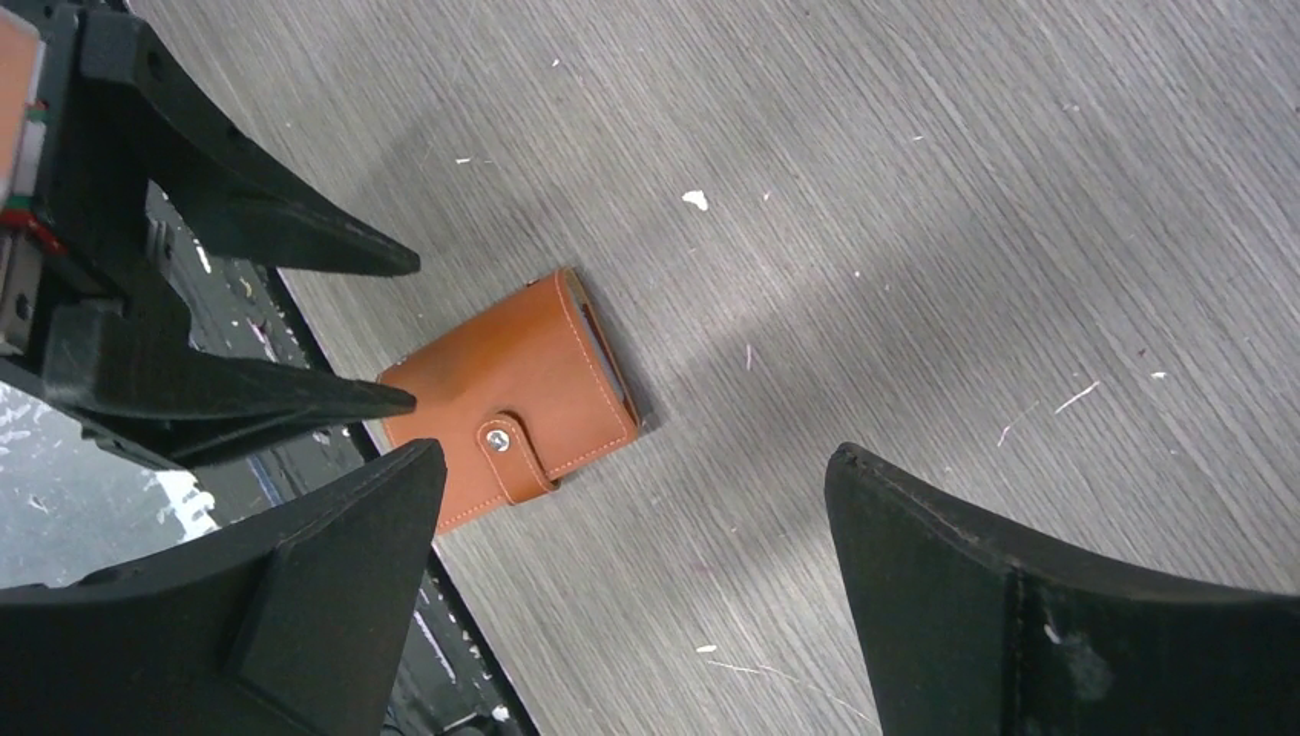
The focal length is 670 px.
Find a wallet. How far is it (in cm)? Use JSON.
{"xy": [517, 387], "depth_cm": 26.5}
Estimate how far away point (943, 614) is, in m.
0.092
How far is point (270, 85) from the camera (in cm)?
31.5
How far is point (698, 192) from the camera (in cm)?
25.8
